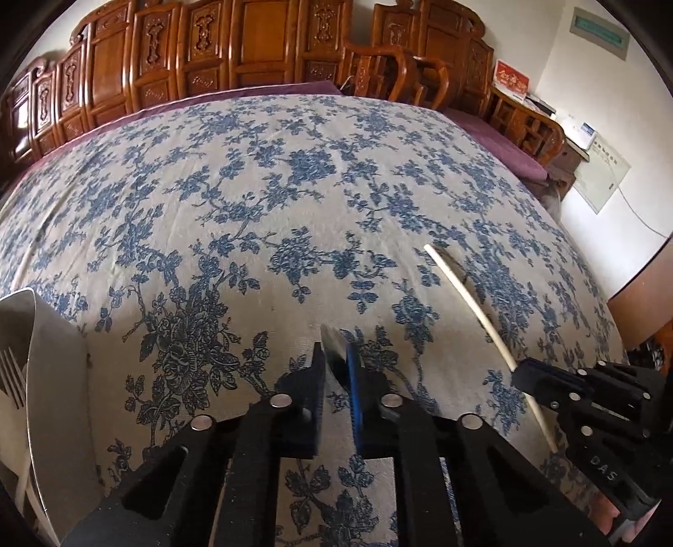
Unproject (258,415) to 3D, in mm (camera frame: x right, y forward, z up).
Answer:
(-24, 69, -39)

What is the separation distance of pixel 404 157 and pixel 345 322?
23.1 centimetres

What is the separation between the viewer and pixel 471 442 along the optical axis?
56 mm

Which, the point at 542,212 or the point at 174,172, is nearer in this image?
the point at 174,172

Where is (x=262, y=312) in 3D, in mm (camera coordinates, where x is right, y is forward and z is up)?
(-42, 143, -15)

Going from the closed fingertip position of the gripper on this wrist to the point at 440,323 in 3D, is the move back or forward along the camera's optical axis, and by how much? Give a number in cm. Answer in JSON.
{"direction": "forward", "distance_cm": 2.4}

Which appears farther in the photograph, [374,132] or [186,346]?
[374,132]

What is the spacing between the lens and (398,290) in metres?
0.164

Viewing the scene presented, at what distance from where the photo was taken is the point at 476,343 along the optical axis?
5.91 inches

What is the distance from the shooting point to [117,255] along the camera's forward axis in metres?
0.147

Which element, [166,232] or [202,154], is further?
[202,154]

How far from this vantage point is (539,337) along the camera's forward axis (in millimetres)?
160

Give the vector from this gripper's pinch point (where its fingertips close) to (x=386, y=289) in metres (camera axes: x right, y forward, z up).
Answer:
(0.033, 0.033, 0.033)

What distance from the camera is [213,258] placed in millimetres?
156

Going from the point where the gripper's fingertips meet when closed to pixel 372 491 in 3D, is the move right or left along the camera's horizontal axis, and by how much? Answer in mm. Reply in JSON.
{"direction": "right", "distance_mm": 18}

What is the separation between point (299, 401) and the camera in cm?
7.9

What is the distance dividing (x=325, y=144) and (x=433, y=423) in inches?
11.33

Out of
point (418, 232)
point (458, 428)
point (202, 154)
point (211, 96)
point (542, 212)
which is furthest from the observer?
point (211, 96)

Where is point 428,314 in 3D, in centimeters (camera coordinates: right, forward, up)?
(5.9, 15.7, -1.8)

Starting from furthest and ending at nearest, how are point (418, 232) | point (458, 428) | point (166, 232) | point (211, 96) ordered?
1. point (211, 96)
2. point (418, 232)
3. point (166, 232)
4. point (458, 428)

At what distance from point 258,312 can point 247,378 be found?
39 mm

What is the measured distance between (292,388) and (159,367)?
8.7 cm

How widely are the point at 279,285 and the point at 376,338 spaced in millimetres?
66

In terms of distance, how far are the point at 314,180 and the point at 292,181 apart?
20 millimetres

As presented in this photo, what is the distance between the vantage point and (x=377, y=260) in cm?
17.6

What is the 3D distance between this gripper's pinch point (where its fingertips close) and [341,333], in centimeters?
1.5

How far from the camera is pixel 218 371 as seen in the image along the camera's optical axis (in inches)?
4.72
